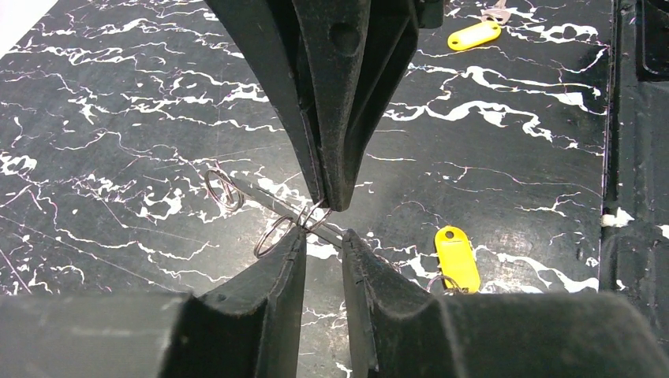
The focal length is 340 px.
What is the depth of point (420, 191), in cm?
25.9
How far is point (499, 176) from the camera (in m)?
0.253
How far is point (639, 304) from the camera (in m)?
0.203
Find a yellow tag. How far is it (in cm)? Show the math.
Location: (477, 35)
Edge pixels: (448, 45), (499, 26)
Apparent span = sqrt((499 - 448)**2 + (45 - 26)**2) = 54 px
Actual span ~ 5.0 cm
Depth = focal length * actual span / apparent span = 340 * 5.0 / 54 = 31.5 cm
